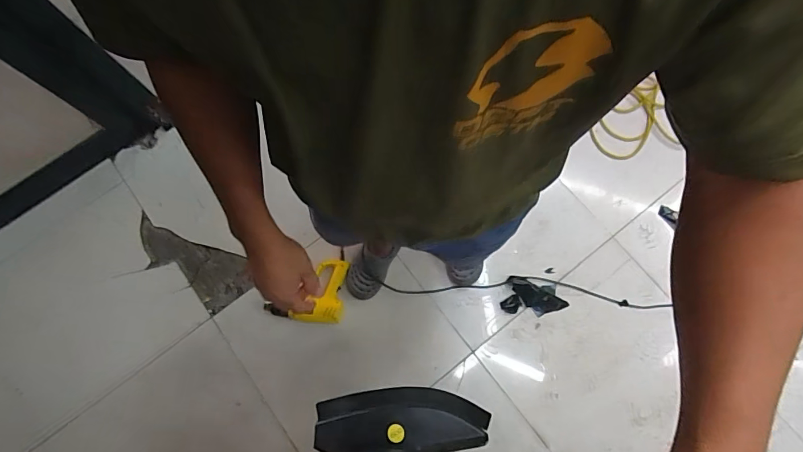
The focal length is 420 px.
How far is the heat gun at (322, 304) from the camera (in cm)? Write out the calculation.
Endpoints: (264, 304), (343, 304)
Physical span ≈ 24.7 cm
Span in pixels = 343 - 264 = 79 px
Distance = focal length × physical span / span in pixels = 420 × 24.7 / 79 = 131.3 cm
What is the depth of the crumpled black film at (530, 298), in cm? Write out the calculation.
Endpoints: (510, 295), (569, 306)
Physical span ≈ 19.1 cm
Span in pixels = √((569 - 510)² + (306 - 295)²) = 60 px
Distance = focal length × physical span / span in pixels = 420 × 19.1 / 60 = 133.7 cm
